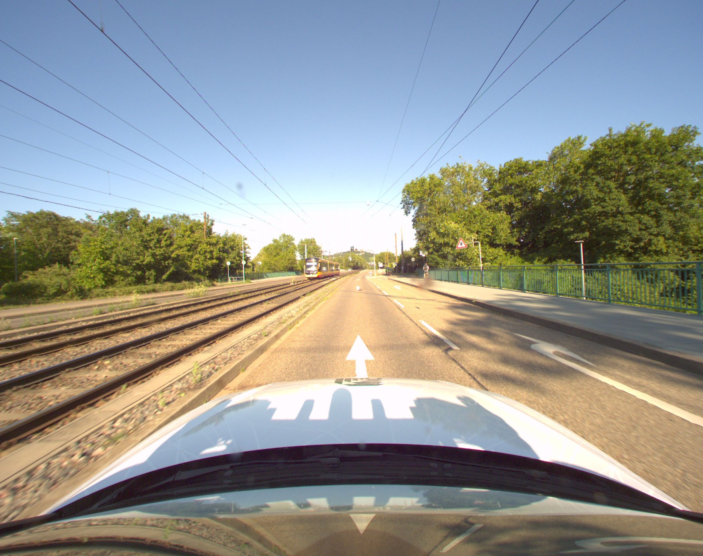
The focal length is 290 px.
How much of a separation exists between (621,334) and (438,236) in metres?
28.0

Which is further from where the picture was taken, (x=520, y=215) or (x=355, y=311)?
(x=520, y=215)

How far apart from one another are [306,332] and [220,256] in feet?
142

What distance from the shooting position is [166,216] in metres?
62.3

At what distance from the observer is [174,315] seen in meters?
10.3

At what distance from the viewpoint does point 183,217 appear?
62.4 meters

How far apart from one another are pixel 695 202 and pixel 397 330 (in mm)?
32538

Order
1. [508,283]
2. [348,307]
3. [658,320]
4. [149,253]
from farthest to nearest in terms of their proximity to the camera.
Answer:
1. [149,253]
2. [508,283]
3. [348,307]
4. [658,320]

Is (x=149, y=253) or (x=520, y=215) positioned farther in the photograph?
(x=520, y=215)

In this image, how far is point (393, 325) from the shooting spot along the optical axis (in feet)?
25.5

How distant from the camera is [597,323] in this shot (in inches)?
259

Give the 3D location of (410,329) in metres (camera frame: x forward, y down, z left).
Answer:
(7.31, 1.27, -1.50)

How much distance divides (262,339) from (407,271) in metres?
75.9

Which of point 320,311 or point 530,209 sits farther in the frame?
point 530,209

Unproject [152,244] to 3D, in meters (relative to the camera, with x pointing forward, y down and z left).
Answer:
(23.31, -2.64, 16.00)

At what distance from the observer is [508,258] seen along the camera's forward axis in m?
38.5

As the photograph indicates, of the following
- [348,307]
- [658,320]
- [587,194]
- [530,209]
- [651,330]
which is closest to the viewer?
[651,330]

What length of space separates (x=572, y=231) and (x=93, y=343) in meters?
40.6

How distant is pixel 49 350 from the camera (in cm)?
617

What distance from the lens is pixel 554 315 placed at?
7771 millimetres

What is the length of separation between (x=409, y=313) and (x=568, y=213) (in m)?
35.6

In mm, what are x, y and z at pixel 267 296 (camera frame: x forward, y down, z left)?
(18127, 1118, 5267)

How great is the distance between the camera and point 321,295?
15.4 meters
